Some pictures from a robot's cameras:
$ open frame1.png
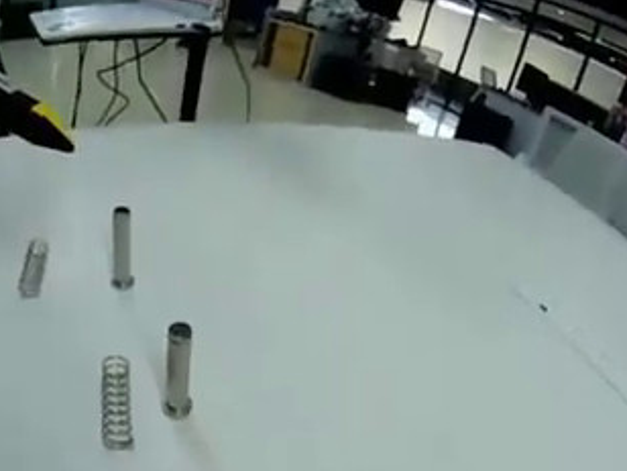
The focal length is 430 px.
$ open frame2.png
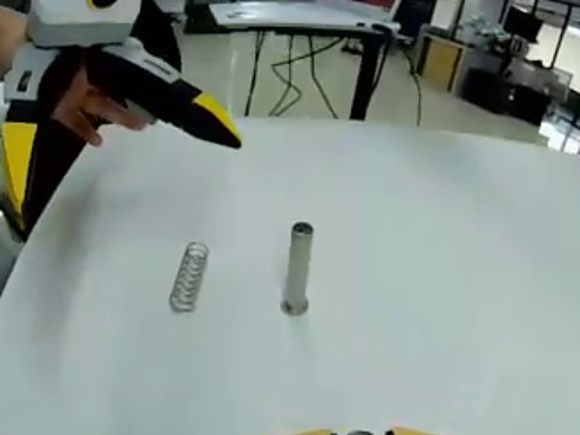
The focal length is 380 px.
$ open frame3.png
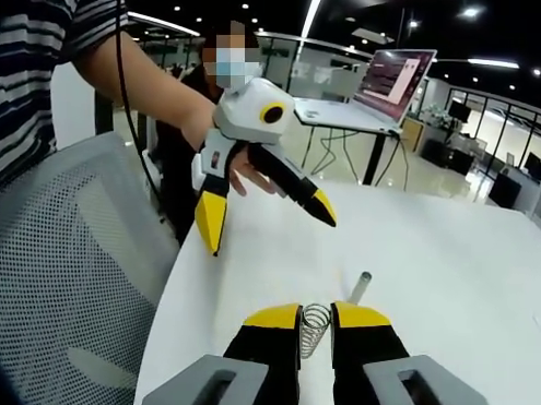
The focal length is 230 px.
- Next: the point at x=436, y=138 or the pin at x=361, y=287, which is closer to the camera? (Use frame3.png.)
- The pin at x=361, y=287
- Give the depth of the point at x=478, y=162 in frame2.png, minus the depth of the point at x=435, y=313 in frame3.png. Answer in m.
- 0.26 meters
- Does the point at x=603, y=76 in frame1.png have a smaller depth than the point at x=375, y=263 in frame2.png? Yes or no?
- No
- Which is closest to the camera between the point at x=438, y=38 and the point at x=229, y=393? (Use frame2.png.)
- The point at x=229, y=393
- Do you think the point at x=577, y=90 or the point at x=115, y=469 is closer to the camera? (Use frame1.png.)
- The point at x=115, y=469
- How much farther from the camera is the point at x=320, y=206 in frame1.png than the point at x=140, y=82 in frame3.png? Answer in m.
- 0.24 meters
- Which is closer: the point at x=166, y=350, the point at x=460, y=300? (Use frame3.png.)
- The point at x=166, y=350
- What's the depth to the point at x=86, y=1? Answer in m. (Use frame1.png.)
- 4.22 meters
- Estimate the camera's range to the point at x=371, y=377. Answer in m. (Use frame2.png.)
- 0.18 meters
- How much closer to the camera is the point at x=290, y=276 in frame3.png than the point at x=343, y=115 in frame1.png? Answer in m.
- 3.74 meters
